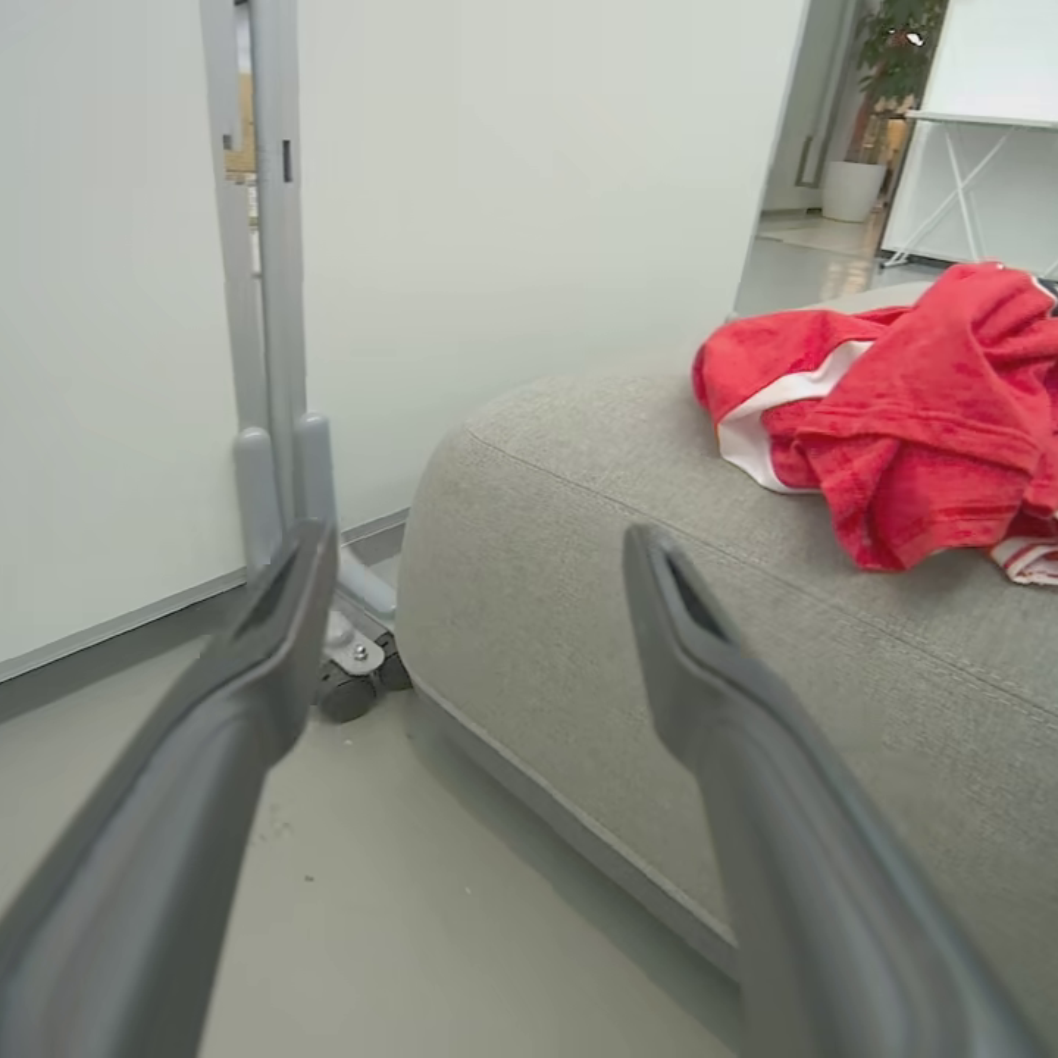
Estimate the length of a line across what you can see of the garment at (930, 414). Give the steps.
Actual span ≈ 16.7 cm
Endpoints: (841, 540), (1028, 276)
Span in the image = sqrt((1028 - 841)^2 + (540 - 276)^2) = 324 px
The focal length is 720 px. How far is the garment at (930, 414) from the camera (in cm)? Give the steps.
Depth = focal length * actual span / span in the image = 720 * 16.7 / 324 = 37.1 cm
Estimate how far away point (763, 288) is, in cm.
283.8
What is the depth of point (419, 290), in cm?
80.6
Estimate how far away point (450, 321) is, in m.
0.86
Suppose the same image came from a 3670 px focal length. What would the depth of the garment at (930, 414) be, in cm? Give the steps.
Depth = focal length * actual span / span in the image = 3670 * 16.7 / 324 = 189.2 cm
